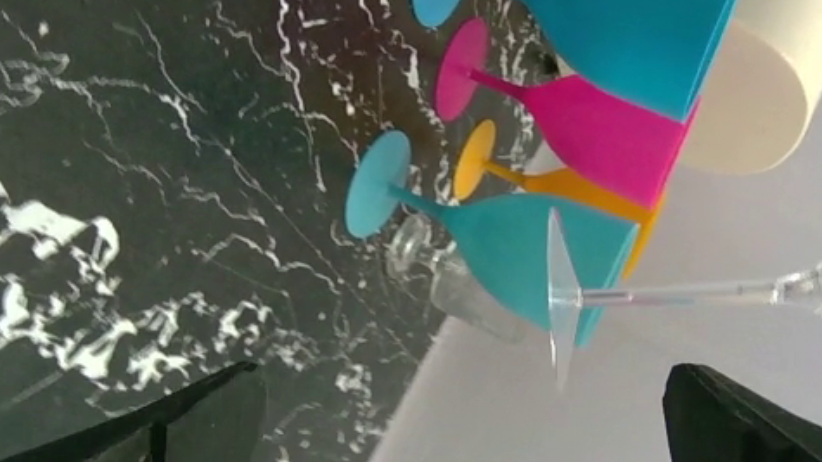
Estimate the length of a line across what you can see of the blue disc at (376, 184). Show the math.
Real size: about 7.4 cm
Edge pixels: (359, 238), (395, 131)
Size in the image = sqrt((395 - 359)^2 + (238 - 131)^2) = 113 px
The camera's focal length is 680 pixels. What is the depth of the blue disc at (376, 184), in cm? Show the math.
Distance from the camera = focal length * real size / size in the image = 680 * 7.4 / 113 = 44.5 cm
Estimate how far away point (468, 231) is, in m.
0.415
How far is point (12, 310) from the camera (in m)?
0.230
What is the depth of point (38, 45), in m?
0.199
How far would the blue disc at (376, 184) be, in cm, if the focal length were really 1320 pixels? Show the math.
Distance from the camera = focal length * real size / size in the image = 1320 * 7.4 / 113 = 86.4 cm
